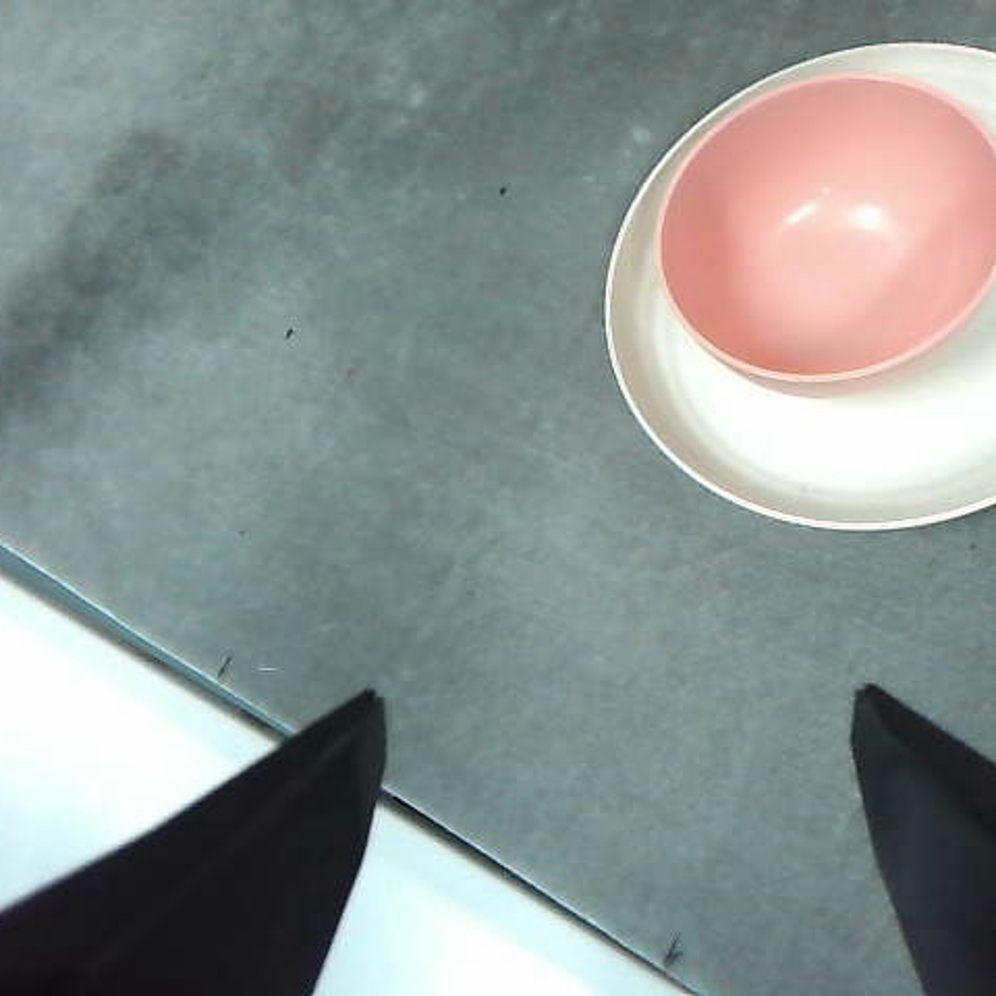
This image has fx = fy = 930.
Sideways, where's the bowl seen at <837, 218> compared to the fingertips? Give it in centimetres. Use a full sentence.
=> Lining my fingers up with the bowl seen at <837, 218> takes a sideways move of 9.2 cm right.
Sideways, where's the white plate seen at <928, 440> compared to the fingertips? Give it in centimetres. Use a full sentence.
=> Lining my fingers up with the white plate seen at <928, 440> takes a sideways move of 11.6 cm right.
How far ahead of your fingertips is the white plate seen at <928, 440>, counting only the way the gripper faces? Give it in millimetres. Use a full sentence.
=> Ignoring sideways offset, the white plate seen at <928, 440> is ahead of the fingertips along the approach axis by 229 mm.
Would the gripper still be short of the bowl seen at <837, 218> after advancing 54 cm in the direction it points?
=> no
